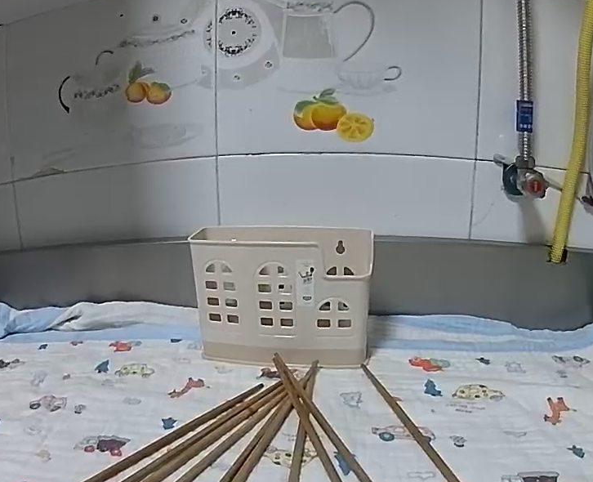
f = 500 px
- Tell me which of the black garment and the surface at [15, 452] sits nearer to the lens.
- The camera can't see the black garment from here.
